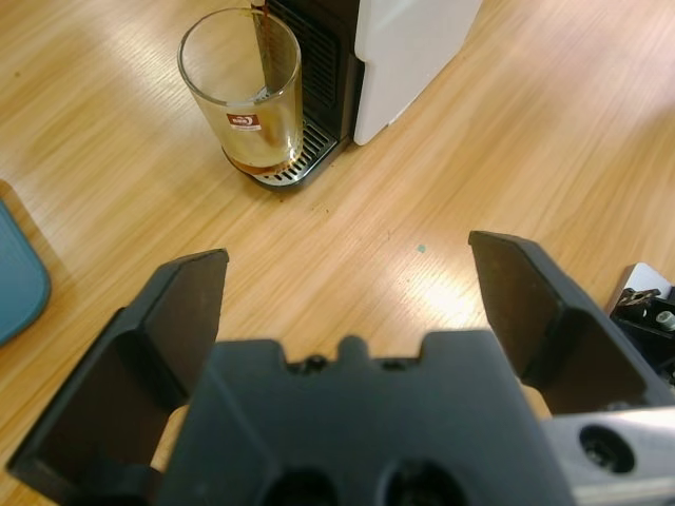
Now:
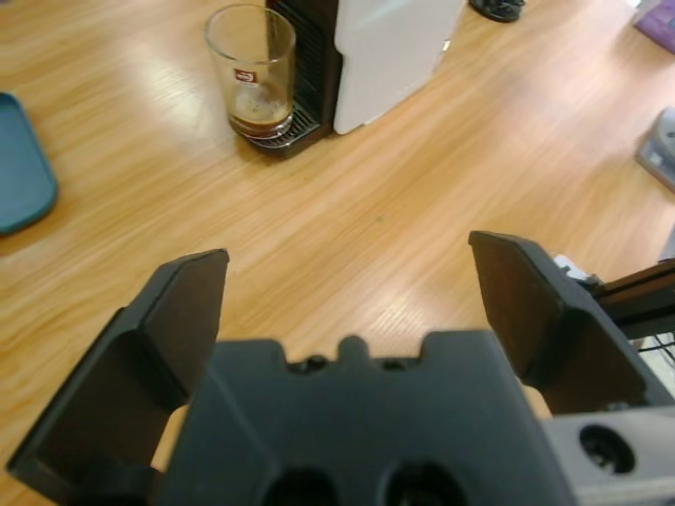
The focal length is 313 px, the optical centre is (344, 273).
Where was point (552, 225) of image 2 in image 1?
[627, 220]
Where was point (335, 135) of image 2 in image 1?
[356, 146]
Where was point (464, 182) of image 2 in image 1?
[518, 181]
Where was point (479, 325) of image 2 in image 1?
hidden
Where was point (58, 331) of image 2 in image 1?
hidden
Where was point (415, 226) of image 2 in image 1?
[465, 250]
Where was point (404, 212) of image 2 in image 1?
[450, 234]
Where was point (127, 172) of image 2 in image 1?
[122, 239]
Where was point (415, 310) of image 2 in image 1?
hidden
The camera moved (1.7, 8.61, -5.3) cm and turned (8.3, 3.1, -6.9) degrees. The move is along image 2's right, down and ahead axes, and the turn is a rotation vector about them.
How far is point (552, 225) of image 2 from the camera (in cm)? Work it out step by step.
Match in image 1: (627, 220)
Lens distortion: small
With the camera's turn undone = (627, 220) rotated by (-8.3, -3.1, 6.9) degrees = (598, 299)
Disparity in y = 299 - 225 = 74 px
Pixels from centre = 299 - 273 = 26 px
Depth = (focal length * move down - pixels from centre * move ahead) / disparity = (313 * 8.61 - 26 * (-5.3)) / 74 = (2694.93 - (-137.8)) / 74 = 2832.73 / 74 = 38.3 cm
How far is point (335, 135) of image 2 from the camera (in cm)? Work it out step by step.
Match in image 1: (356, 146)
Lens distortion: small
With the camera's turn undone = (356, 146) rotated by (-8.3, -3.1, 6.9) degrees = (351, 198)
Disparity in y = 198 - 135 = 63 px
Pixels from centre = 198 - 273 = -75 px
Depth = (focal length * move down - pixels from centre * move ahead) / disparity = (313 * 8.61 - (-75) * (-5.3)) / 63 = (2694.93 - 397.5) / 63 = 2297.43 / 63 = 36.5 cm
